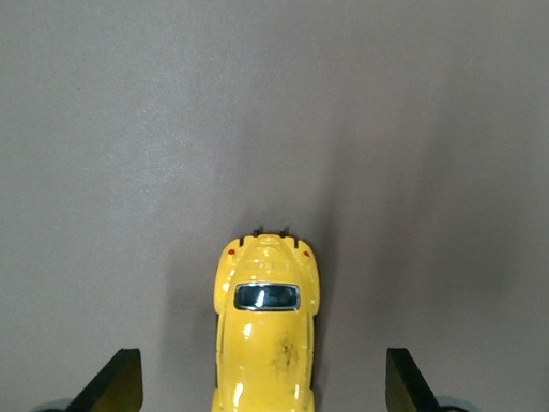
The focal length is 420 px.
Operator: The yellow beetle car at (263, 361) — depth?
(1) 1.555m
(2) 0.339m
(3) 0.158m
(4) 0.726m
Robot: 3
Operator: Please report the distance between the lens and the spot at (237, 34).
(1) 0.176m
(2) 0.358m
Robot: 1
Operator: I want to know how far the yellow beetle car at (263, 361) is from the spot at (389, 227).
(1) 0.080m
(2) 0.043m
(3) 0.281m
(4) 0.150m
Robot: 1
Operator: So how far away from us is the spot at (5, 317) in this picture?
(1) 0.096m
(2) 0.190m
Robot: 2
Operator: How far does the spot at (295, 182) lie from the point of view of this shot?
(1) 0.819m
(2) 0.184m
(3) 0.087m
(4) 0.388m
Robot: 2
